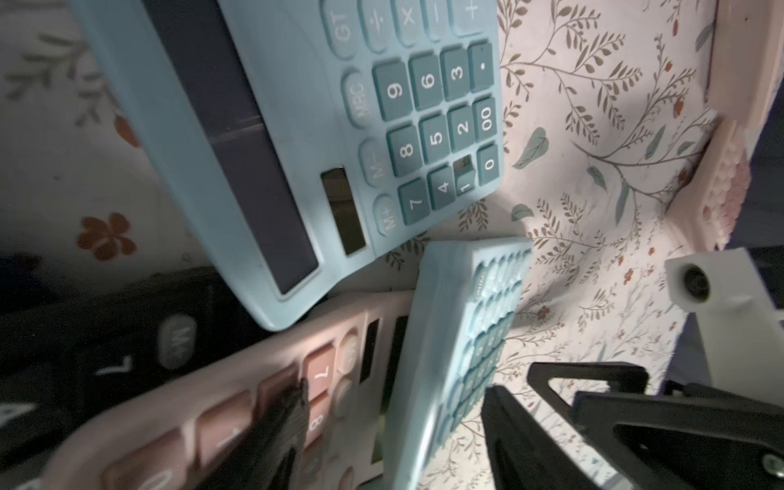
Q1. Measure the gap from the fingertips to the tilted blue calculator located at 463,340.
A1. 0.044m

